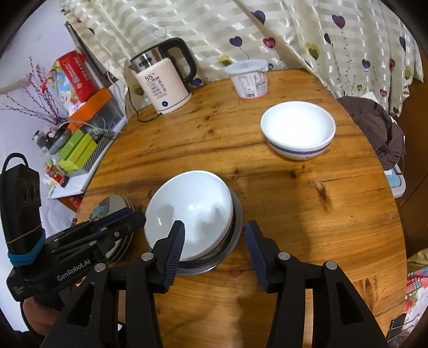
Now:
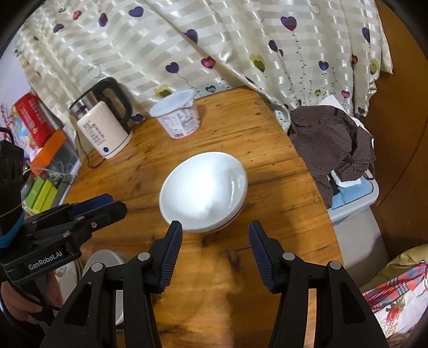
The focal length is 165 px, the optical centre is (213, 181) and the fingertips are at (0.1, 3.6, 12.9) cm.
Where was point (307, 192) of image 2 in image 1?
[365, 148]
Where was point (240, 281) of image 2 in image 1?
[328, 208]
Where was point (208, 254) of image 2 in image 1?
[296, 184]
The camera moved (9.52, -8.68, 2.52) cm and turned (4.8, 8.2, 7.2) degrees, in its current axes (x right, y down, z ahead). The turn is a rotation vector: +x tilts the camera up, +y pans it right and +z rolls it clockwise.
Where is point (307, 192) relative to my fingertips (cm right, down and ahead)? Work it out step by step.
Same point in image 1: (365, 148)
Lens distortion: too large to triangulate
Depth ≈ 20.8 cm
Right of the camera ≈ 13.4 cm
Down from the camera ≈ 1.6 cm
Offset = (right, down, depth) − fingertips = (13.4, 1.6, 20.8) − (0.1, 3.6, 12.9) = (13.3, -2.0, 7.9) cm
Between the fingers? no
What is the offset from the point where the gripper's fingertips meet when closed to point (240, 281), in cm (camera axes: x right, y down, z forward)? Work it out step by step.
Same point in image 1: (328, 208)
Lens distortion: too large to triangulate
Depth ≈ 16.8 cm
Right of the camera ≈ 3.2 cm
Down from the camera ≈ 11.9 cm
Offset = (right, down, depth) − fingertips = (3.2, 11.9, 16.8) − (0.1, 3.6, 12.9) = (3.1, 8.3, 3.9) cm
Between the fingers? no
